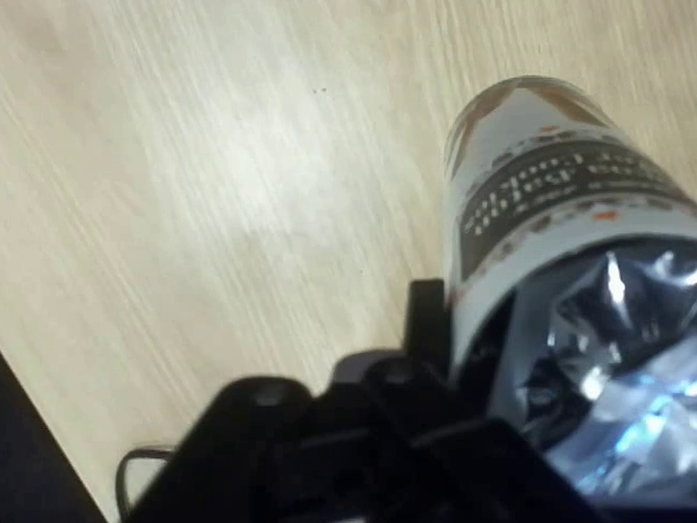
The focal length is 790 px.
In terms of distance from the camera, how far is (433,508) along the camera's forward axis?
10.0 cm

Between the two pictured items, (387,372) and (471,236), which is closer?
(387,372)

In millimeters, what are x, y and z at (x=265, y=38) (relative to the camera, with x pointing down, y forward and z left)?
(-133, 477, 48)

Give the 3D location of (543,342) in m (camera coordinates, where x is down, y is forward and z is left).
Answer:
(0.014, 0.133, -0.033)

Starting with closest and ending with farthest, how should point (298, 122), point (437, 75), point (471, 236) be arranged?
point (471, 236), point (437, 75), point (298, 122)

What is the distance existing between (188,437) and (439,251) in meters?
0.414

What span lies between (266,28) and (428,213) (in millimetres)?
149

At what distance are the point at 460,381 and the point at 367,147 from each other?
0.372 meters

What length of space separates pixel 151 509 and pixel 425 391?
0.041 m

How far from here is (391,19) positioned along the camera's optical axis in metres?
0.453

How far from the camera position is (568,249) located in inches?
5.19

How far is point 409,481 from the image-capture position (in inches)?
4.21

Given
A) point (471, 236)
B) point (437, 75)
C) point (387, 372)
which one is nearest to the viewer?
point (387, 372)

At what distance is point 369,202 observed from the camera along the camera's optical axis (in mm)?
511

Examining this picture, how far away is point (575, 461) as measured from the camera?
0.132 m

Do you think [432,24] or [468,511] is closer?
[468,511]

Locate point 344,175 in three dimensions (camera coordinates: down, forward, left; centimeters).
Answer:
(-5.5, 50.7, 0.2)

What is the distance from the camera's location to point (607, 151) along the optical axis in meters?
0.175

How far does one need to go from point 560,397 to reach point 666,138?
35.9 centimetres

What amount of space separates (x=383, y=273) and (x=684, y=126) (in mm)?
214

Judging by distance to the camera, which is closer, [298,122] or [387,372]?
[387,372]

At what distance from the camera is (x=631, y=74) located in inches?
17.04

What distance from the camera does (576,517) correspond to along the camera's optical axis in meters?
0.084
